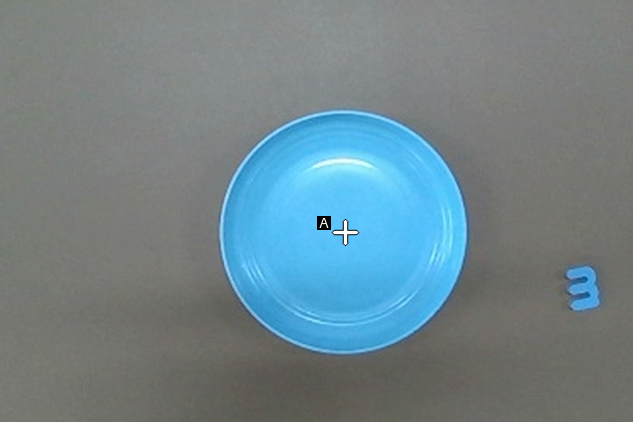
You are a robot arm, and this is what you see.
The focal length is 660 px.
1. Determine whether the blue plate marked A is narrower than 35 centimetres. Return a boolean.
true
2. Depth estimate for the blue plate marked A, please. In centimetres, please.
I'd estimate 55.1 centimetres.
